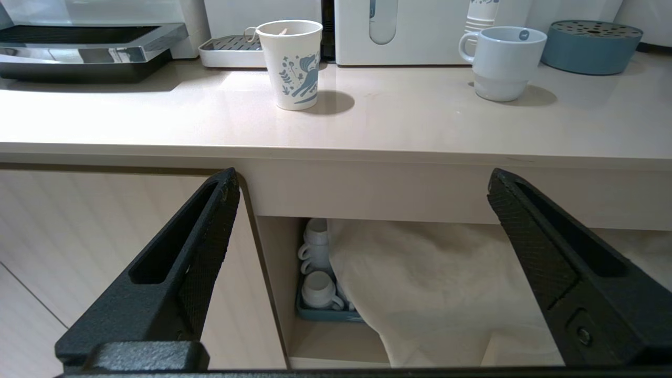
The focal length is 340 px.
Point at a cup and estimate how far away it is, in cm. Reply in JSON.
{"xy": [505, 58], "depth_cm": 39.7}
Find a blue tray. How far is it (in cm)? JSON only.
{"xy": [318, 315], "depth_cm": 72.1}
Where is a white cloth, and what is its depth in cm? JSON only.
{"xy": [430, 276], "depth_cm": 64.7}
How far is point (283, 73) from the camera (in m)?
0.39
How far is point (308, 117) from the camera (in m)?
0.41
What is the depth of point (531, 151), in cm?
34.3
